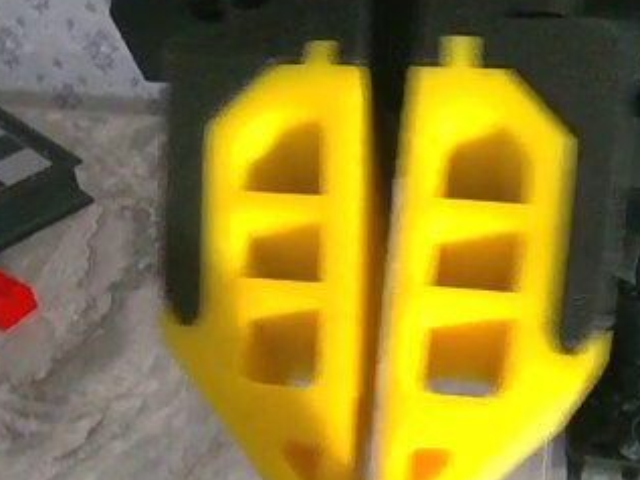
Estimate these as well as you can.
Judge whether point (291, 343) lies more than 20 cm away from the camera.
No.
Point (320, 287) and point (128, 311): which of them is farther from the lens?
Point (128, 311).
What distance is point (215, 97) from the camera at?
Approx. 10.1 cm.
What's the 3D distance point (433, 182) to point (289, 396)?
Approx. 3.1 cm.
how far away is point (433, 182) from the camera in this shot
Approx. 9.6 cm.
